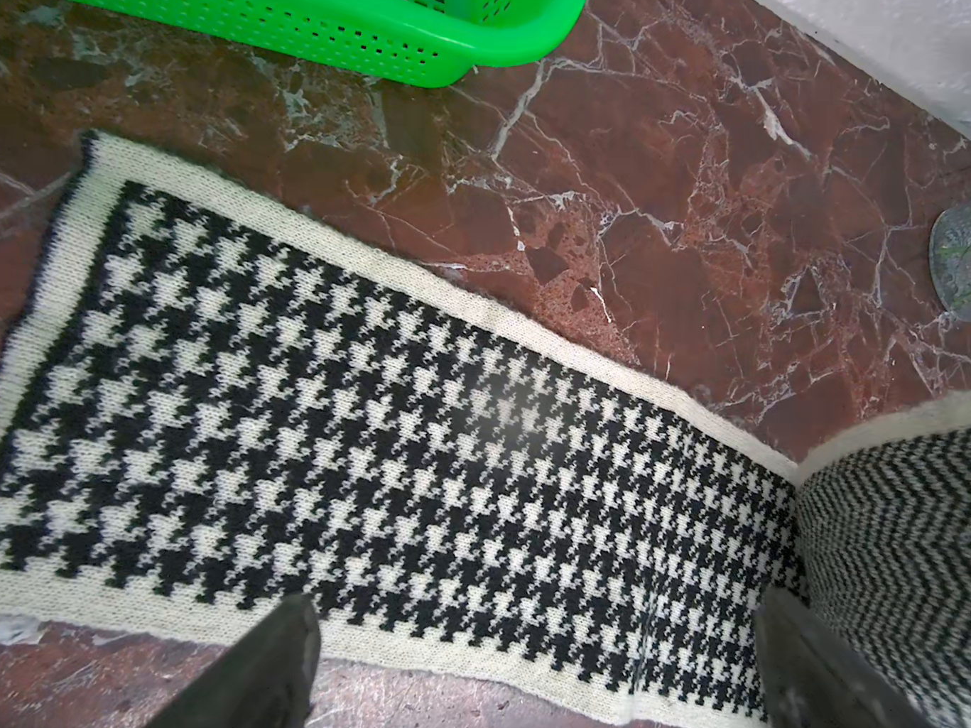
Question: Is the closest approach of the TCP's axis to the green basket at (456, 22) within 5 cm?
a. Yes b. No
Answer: b

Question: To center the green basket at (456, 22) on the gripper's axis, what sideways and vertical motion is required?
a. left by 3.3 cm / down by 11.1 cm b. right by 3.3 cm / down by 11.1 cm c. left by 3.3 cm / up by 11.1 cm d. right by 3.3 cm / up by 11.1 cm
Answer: c

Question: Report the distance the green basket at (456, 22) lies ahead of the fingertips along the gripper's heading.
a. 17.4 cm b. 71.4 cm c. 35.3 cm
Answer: a

